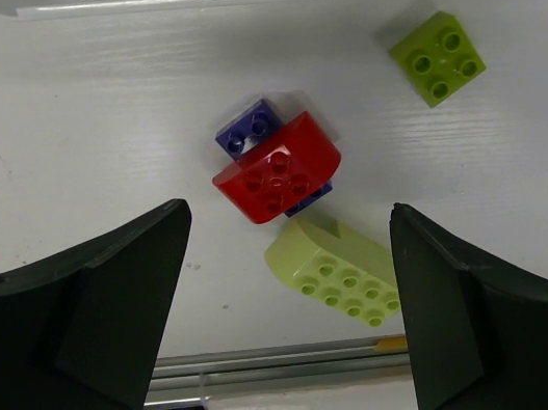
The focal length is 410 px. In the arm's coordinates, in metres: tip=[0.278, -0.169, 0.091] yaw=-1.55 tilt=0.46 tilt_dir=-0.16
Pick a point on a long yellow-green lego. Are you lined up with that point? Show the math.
Long yellow-green lego: pixel (338, 270)
Going straight down, the gripper lands at: (280, 154)
Gap right in the image ≈ 0.030 m
Gap up in the image ≈ -0.065 m
Image right, in the arm's axes = (cos(yaw), sin(yaw)) = (cos(-1.55), sin(-1.55)) = (0.021, -1.000)
Image up, in the arm's axes = (-sin(yaw), cos(yaw)) = (1.000, 0.021)
Move = gap right × image right + gap up × image up = 0.030 × (0.021, -1.000) + (-0.065) × (1.000, 0.021) = (-0.064, -0.031) m
New position = tip + move = (0.278, -0.169) + (-0.064, -0.031) = (0.214, -0.200) m
Distance to move = √((-0.064)² + (-0.031)²) = 0.071 m
Lined up (within 0.02 m)? 0.071 ≥ 0.02, so no
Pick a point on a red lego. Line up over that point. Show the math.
Red lego: pixel (278, 167)
Going straight down, the gripper lands at: (280, 154)
Gap right in the image ≈ -0.001 m
Gap up in the image ≈ -0.007 m
Image right, in the arm's axes = (cos(yaw), sin(yaw)) = (cos(-1.55), sin(-1.55)) = (0.021, -1.000)
Image up, in the arm's axes = (-sin(yaw), cos(yaw)) = (1.000, 0.021)
Move = gap right × image right + gap up × image up = -0.001 × (0.021, -1.000) + (-0.007) × (1.000, 0.021) = (-0.007, 0.001) m
New position = tip + move = (0.278, -0.169) + (-0.007, 0.001) = (0.271, -0.168) m
Distance to move = √((-0.007)² + 0.001²) = 0.007 m
Already lined up (within 0.02 m)? 0.007 < 0.02, so yes
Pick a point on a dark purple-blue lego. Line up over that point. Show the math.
Dark purple-blue lego: pixel (250, 127)
Going straight down, the gripper lands at: (280, 154)
Gap right in the image ≈ -0.014 m
Gap up in the image ≈ 0.009 m
Image right, in the arm's axes = (cos(yaw), sin(yaw)) = (cos(-1.55), sin(-1.55)) = (0.021, -1.000)
Image up, in the arm's axes = (-sin(yaw), cos(yaw)) = (1.000, 0.021)
Move = gap right × image right + gap up × image up = -0.014 × (0.021, -1.000) + 0.009 × (1.000, 0.021) = (0.009, 0.014) m
New position = tip + move = (0.278, -0.169) + (0.009, 0.014) = (0.287, -0.155) m
Distance to move = √(0.009² + 0.014²) = 0.017 m
Already lined up (within 0.02 m)? 0.017 < 0.02, so yes
